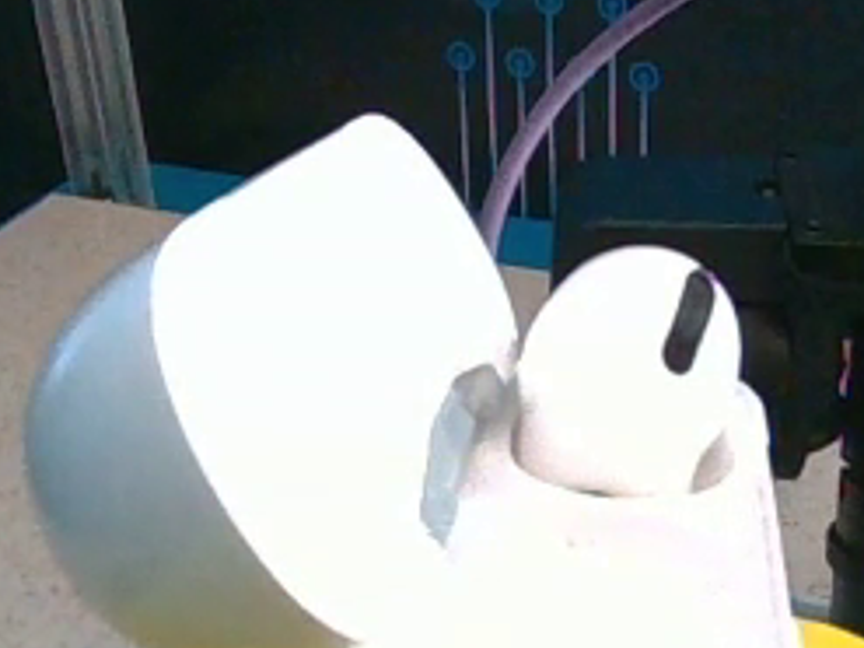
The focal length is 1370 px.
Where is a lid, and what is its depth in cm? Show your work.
Position in the image: (239, 404)
Edge pixels: (172, 237), (400, 611)
Size in pixels = √((400 - 172)² + (611 - 237)²) = 438 px
True size ≈ 2.0 cm
Depth = focal length × true size / size in pixels = 1370 × 2.0 / 438 = 6.3 cm
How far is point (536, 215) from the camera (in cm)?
80.4
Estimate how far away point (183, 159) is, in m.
0.890
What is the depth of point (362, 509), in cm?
6.4
